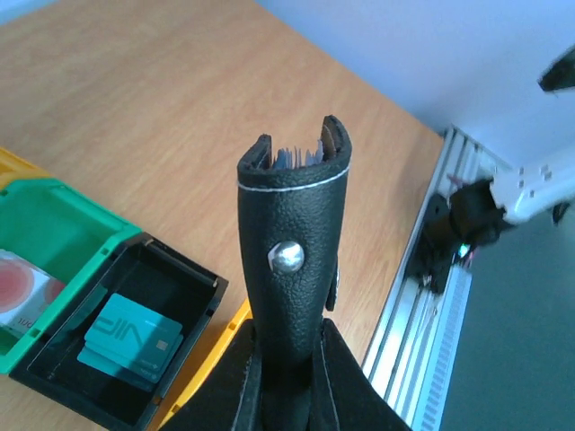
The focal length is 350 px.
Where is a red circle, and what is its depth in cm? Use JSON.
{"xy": [16, 277], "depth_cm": 35.0}
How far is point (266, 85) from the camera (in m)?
0.64
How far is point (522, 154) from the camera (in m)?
0.76
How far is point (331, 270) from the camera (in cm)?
7.2
